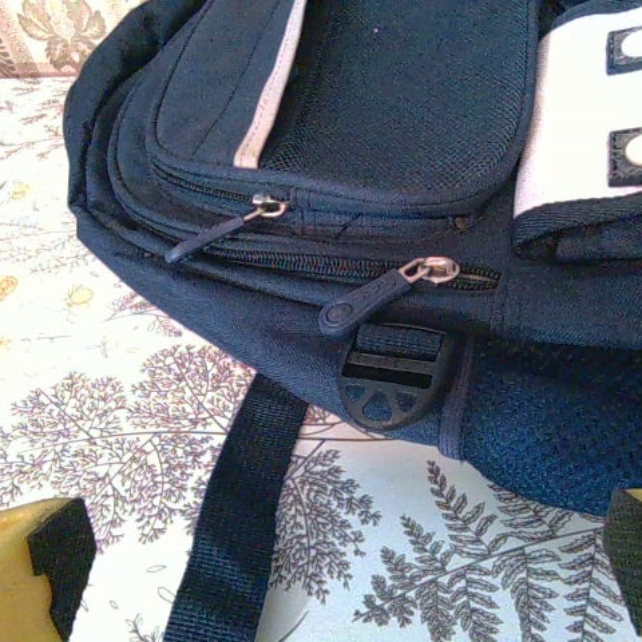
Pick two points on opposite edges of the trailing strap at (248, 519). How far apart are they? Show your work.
Actual span ≈ 2.4 cm
Opposite edges: (202, 506), (275, 527)
Span in the image = √((275 − 202)² + (527 − 506)²) = 76 px
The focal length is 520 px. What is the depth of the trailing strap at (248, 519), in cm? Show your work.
Distance = focal length × actual span ÷ span in the image = 520 × 2.4 ÷ 76 = 16.4 cm
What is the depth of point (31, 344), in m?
0.22
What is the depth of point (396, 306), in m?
0.16
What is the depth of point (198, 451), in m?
0.18
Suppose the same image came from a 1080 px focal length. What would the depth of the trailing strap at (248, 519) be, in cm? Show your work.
Distance = focal length × actual span ÷ span in the image = 1080 × 2.4 ÷ 76 = 34.1 cm
